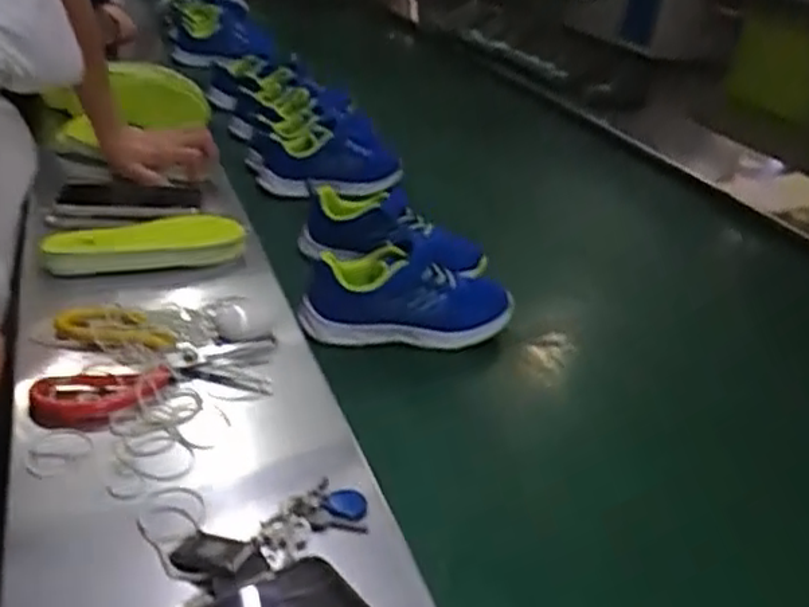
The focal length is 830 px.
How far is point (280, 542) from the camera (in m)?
0.523
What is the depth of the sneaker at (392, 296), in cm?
83.1
